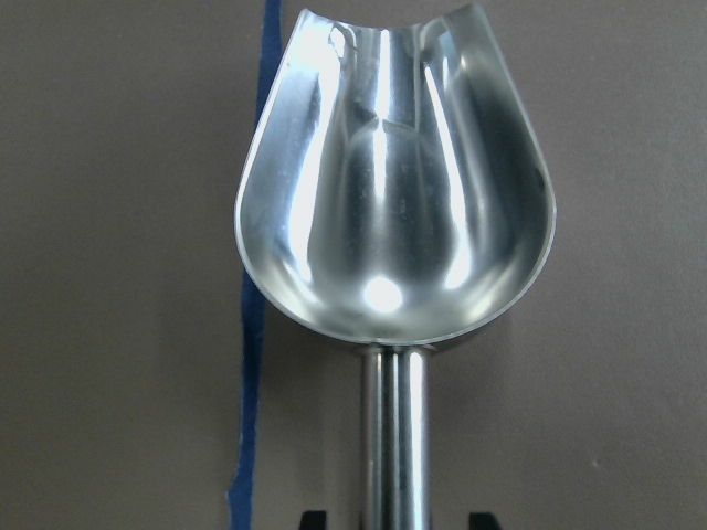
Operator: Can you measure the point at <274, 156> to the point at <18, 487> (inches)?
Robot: 6.1 in
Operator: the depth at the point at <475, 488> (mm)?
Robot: 176 mm
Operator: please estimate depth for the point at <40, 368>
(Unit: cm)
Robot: 19.8 cm
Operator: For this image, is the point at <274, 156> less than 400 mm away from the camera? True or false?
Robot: true
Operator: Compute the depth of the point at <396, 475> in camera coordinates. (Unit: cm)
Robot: 15.8 cm
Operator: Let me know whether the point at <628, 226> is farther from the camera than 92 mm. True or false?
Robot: true
